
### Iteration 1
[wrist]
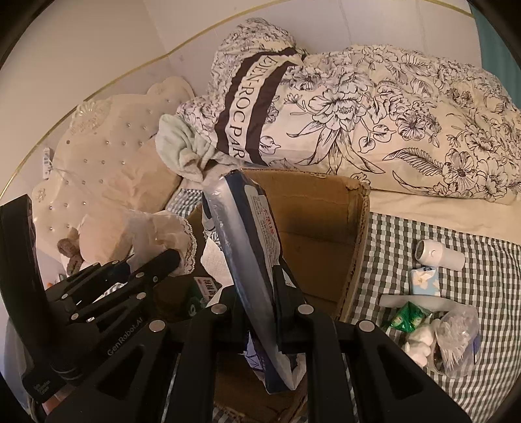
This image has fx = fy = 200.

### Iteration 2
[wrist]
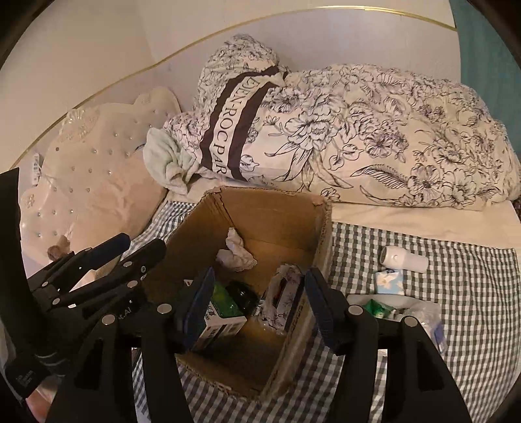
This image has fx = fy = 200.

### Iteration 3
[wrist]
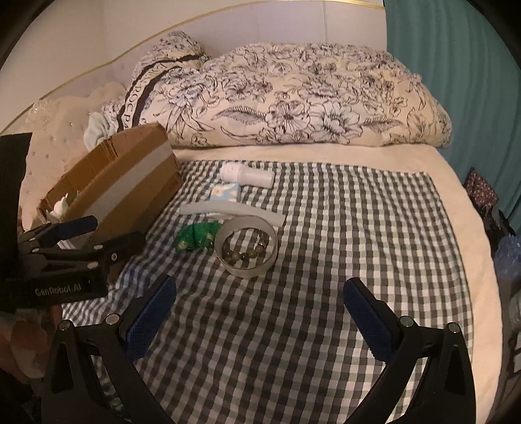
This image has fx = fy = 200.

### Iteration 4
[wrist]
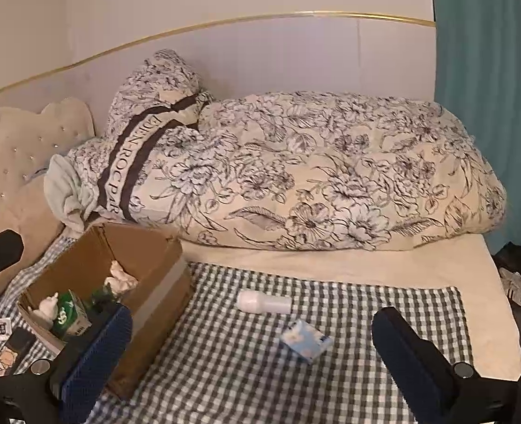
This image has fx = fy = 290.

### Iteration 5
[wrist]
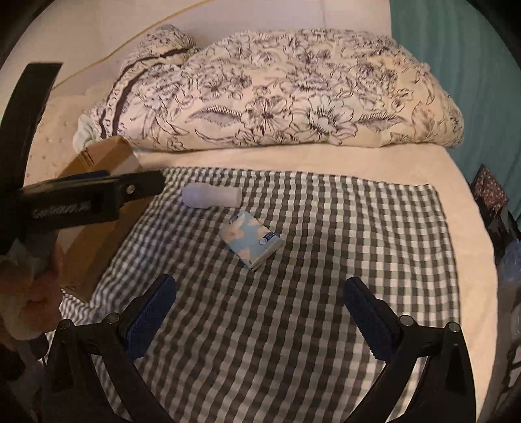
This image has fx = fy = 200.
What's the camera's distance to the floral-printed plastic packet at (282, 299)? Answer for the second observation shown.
29.5 centimeters
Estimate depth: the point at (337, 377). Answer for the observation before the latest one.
38.3 centimeters
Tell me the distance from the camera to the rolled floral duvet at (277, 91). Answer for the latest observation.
35.6 centimeters
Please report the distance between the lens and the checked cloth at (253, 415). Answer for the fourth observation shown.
33.9 centimeters
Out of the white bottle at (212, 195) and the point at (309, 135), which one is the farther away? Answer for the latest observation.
the point at (309, 135)
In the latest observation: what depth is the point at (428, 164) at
30.5 centimeters
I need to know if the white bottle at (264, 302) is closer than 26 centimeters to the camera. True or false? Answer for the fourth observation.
false
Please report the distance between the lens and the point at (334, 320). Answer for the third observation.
19.6 centimeters
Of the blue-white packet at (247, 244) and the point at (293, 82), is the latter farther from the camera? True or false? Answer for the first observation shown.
true
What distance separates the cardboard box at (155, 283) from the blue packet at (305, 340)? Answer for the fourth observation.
25.7 centimeters
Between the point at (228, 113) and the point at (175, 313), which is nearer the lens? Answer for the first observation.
the point at (175, 313)
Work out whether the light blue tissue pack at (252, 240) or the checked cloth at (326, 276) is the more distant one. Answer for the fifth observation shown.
the light blue tissue pack
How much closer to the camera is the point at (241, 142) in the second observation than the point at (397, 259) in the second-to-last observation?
12.7 centimeters
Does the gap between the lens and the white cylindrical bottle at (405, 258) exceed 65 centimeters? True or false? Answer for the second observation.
false
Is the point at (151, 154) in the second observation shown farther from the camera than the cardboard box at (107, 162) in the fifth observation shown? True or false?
true
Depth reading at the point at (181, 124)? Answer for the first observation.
59.7 centimeters
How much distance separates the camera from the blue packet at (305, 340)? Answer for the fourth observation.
43.0 centimeters
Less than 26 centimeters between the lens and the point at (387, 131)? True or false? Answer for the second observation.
false
